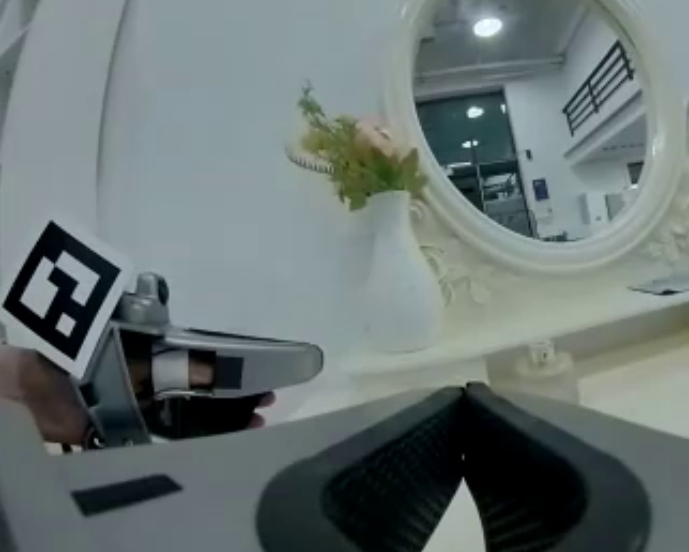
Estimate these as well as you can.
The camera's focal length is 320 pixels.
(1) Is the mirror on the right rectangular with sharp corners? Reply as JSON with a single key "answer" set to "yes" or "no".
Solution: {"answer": "no"}
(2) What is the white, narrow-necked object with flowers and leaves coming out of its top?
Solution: a vase
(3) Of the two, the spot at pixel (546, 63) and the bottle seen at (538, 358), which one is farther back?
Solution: The spot at pixel (546, 63)
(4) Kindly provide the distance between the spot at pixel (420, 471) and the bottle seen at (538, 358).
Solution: 263 millimeters
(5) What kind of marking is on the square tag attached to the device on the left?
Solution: a blocky black-and-white pattern
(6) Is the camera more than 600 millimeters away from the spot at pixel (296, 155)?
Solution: No
